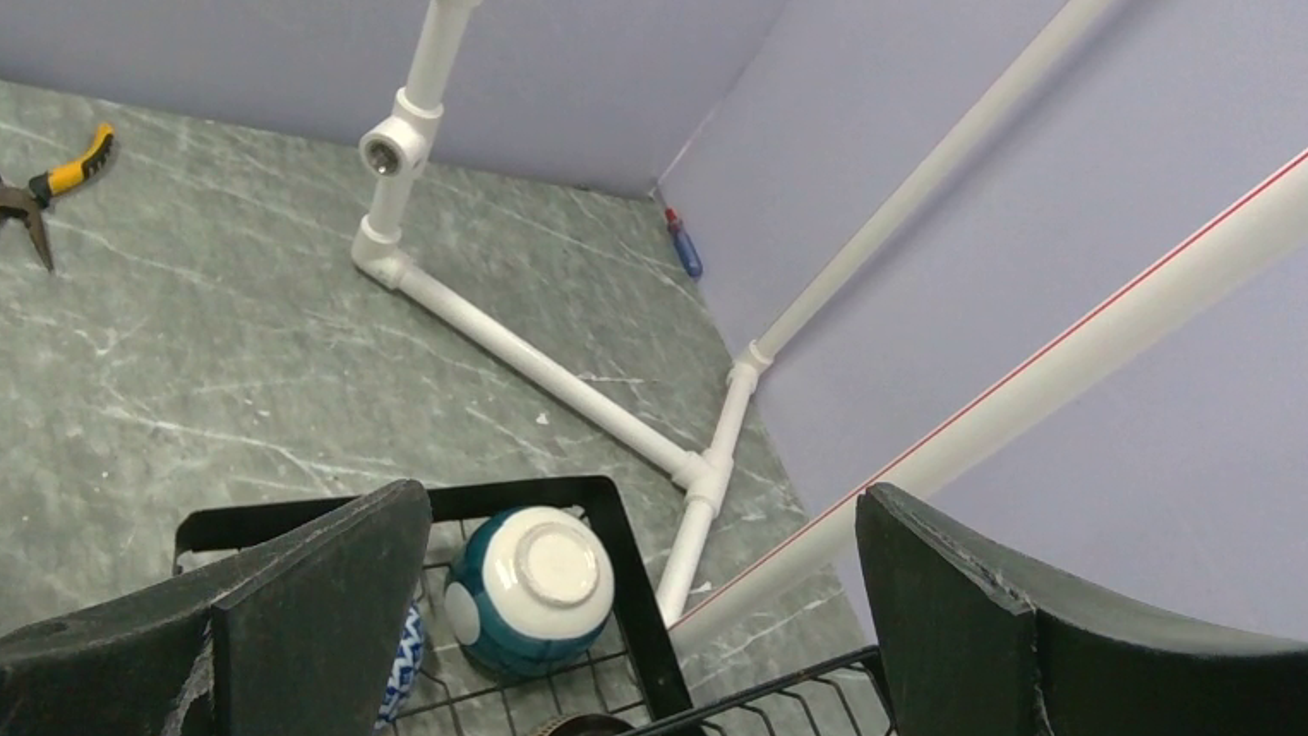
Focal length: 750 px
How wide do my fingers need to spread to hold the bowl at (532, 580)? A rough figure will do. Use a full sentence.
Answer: The width across the bowl at (532, 580) works out to 4in.
